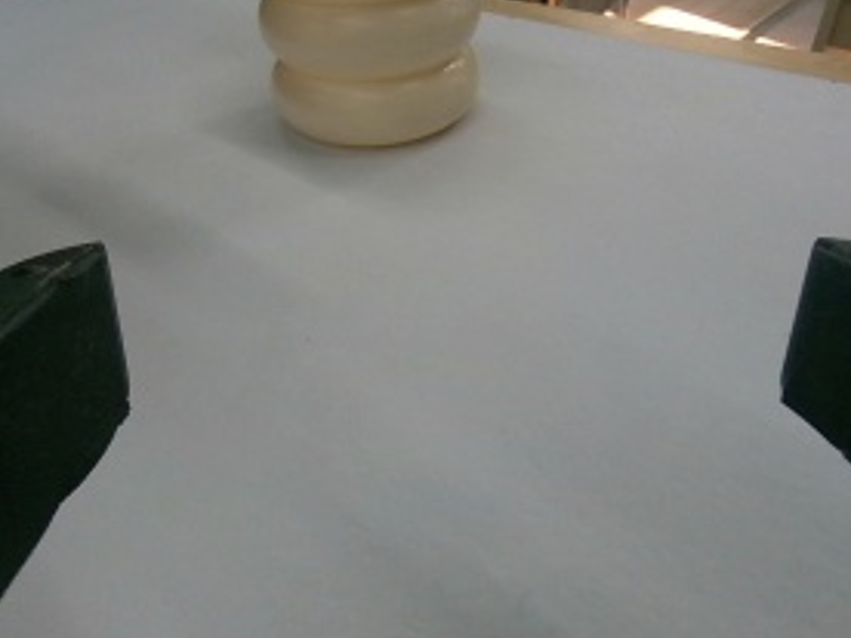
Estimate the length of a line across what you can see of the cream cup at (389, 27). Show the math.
True size ≈ 9.6 cm
Edges: (260, 27), (476, 27)
Apparent size = 476 − 260 = 216 px
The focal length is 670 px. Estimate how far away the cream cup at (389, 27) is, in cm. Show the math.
Depth = focal length × true size / apparent size = 670 × 9.6 / 216 = 29.8 cm
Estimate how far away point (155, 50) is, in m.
0.443
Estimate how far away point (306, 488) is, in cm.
16.9
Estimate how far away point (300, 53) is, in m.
0.291
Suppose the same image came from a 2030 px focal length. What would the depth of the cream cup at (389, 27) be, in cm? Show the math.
Depth = focal length × true size / apparent size = 2030 × 9.6 / 216 = 90.2 cm
